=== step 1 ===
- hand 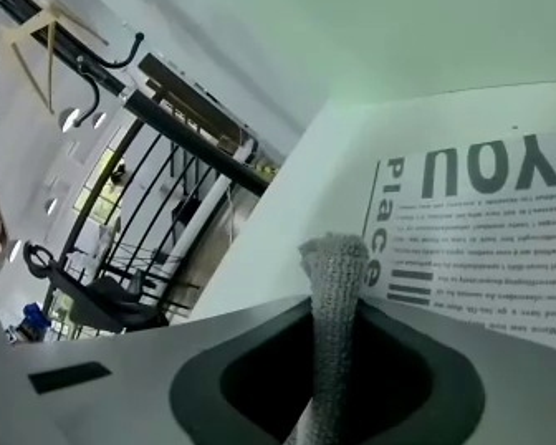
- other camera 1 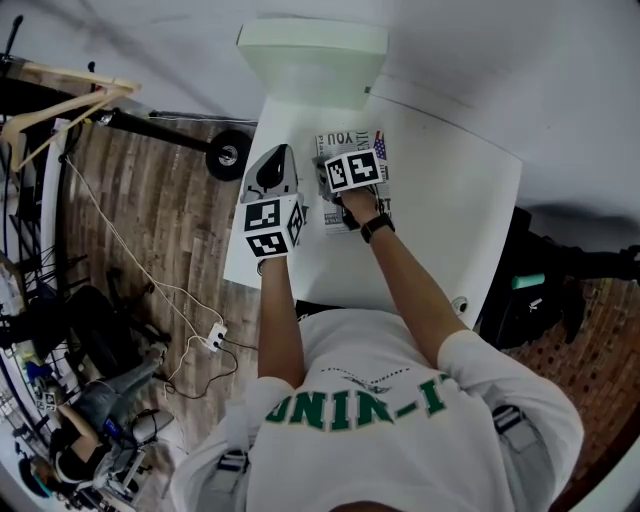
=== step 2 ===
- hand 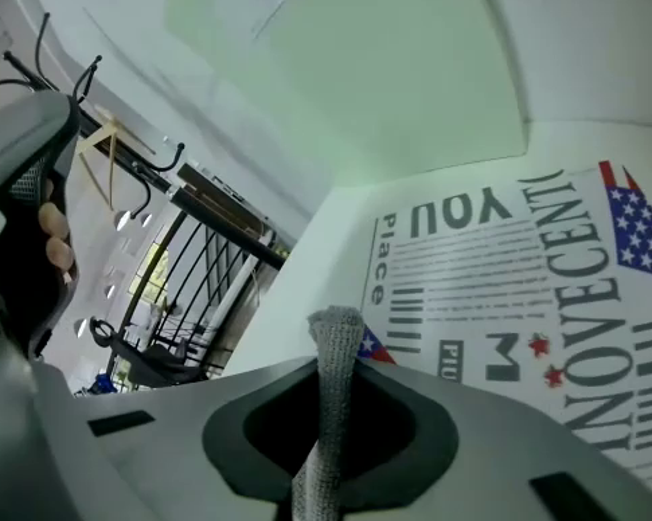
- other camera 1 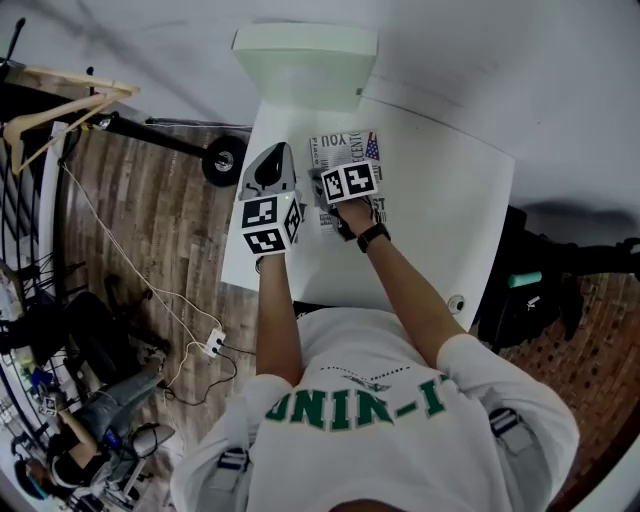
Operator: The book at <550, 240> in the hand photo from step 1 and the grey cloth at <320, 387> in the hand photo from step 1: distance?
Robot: around 10.2cm
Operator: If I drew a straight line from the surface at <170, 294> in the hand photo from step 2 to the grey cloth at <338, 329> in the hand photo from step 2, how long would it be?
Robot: around 340.3cm
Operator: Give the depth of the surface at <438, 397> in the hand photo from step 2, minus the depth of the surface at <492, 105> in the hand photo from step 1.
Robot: -5.3cm
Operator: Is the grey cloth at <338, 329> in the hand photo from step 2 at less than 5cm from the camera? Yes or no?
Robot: no
